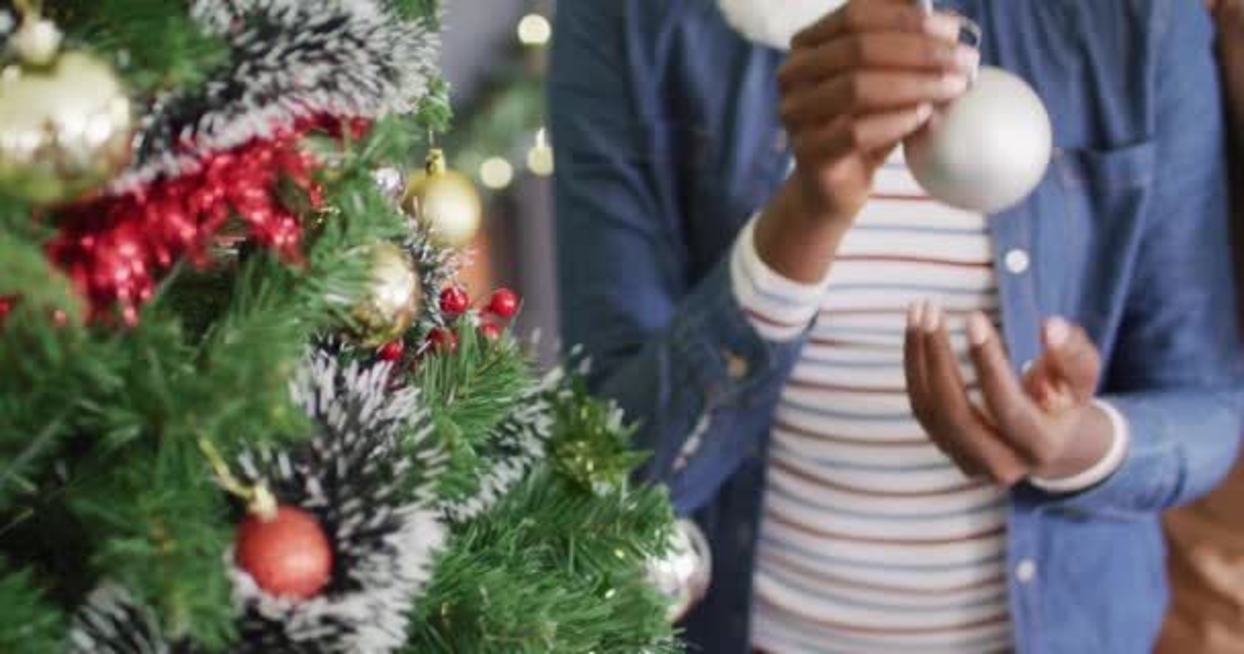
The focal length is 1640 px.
**Looking at this photo, what's the depth of the gold ornament ball at pixel (387,297)? I need it in inches. Return JSON.**
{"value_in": 39.6}

**Quick check: how far is the red ornament ball at pixel (285,552) from the gold ornament ball at pixel (387,297)? I need it in inches. Return JSON.**
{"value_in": 7.1}

**Distance of the spot at (340,469) relative to the spot at (109,107)? I need it in inches. Return JSON.**
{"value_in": 10.0}

